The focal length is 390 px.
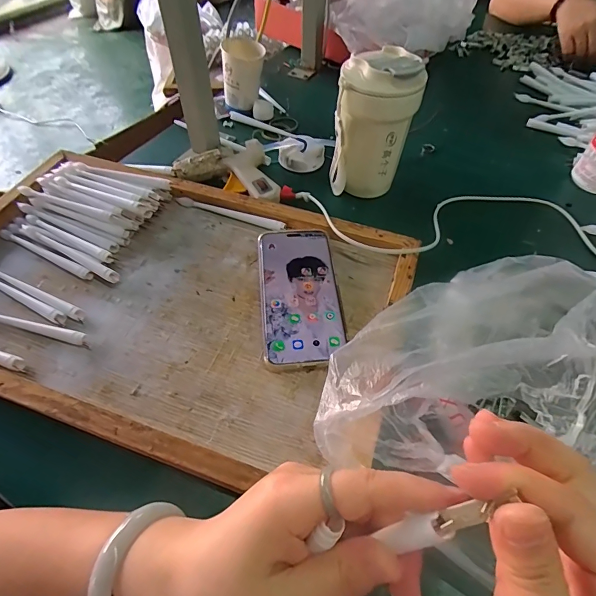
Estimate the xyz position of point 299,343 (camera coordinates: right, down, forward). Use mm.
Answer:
(2, 42, 357)

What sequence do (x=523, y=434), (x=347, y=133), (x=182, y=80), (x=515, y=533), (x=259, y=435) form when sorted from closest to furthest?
(x=515, y=533) < (x=523, y=434) < (x=259, y=435) < (x=347, y=133) < (x=182, y=80)

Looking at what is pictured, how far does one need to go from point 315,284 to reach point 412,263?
0.108 m

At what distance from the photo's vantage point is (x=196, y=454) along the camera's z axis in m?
0.293

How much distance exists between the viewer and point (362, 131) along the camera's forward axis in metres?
0.432

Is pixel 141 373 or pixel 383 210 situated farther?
pixel 383 210

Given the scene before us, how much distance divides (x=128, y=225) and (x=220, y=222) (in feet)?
0.337

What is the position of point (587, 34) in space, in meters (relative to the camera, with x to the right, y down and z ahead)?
(0.523, -0.477, 0.702)

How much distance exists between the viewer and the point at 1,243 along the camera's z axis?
44.8cm

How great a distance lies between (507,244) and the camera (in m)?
0.463

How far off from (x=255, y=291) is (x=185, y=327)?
78 millimetres

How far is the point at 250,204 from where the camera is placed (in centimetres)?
47.0

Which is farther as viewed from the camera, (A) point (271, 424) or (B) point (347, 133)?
(B) point (347, 133)

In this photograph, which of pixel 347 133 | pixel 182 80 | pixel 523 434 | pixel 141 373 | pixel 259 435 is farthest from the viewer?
pixel 182 80

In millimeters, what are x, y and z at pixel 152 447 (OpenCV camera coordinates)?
(-110, 113, 294)

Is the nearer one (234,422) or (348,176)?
(234,422)

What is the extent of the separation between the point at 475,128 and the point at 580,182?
0.574 ft

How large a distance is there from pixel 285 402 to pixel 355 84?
0.320 metres

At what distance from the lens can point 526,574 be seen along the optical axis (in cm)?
12.9

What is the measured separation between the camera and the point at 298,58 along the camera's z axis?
29.57 inches

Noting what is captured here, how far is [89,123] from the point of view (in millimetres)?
2127

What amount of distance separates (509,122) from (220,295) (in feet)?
1.789

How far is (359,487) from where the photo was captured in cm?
16.0
